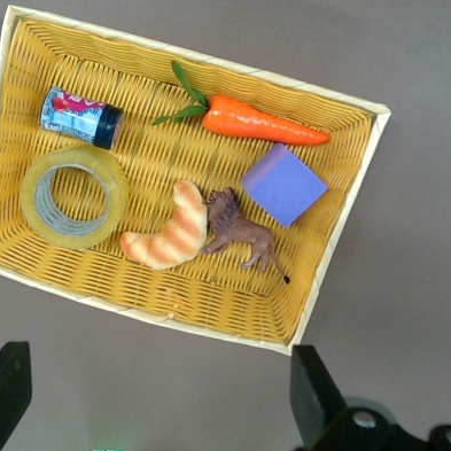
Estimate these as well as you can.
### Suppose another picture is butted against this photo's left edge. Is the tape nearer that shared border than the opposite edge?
yes

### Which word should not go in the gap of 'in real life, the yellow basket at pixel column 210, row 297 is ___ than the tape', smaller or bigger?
smaller

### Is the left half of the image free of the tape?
no

